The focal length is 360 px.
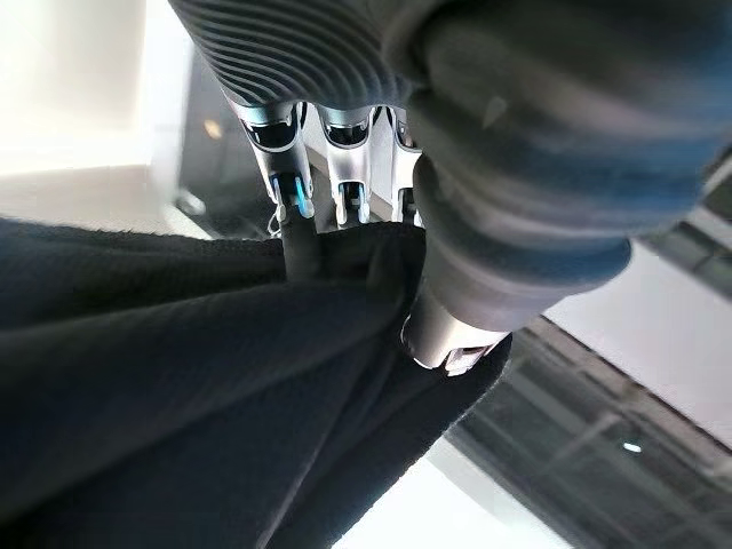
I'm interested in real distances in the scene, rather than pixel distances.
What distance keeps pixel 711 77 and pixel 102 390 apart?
87mm

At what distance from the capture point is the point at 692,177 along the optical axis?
4.9 cm

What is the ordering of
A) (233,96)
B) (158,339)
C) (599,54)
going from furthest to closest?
1. (233,96)
2. (158,339)
3. (599,54)

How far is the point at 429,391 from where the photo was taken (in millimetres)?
103

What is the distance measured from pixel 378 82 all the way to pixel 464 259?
0.045 m

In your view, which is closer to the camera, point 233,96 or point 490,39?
point 490,39

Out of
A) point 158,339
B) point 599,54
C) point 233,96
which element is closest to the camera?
point 599,54

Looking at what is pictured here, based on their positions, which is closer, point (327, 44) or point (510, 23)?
point (510, 23)

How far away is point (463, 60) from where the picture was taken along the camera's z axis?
0.154 feet

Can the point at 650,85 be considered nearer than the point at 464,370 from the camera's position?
Yes

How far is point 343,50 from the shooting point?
0.068m

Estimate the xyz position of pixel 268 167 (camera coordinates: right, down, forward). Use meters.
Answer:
(-0.044, -0.051, 0.140)

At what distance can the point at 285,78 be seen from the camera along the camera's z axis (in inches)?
3.17

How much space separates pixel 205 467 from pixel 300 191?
0.368 ft

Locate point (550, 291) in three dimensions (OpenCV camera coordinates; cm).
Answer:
(2.8, -0.1, 5.9)

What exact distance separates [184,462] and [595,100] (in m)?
0.079

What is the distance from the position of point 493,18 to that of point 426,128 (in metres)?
0.016

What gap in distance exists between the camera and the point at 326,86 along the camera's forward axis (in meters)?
0.081

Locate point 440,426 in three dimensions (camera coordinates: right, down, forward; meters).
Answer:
(0.017, 0.036, 0.100)

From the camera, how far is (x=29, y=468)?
4.7 centimetres

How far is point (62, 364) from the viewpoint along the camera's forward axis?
0.169 feet

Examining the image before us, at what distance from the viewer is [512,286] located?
5.9 centimetres

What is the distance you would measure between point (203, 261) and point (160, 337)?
29 mm
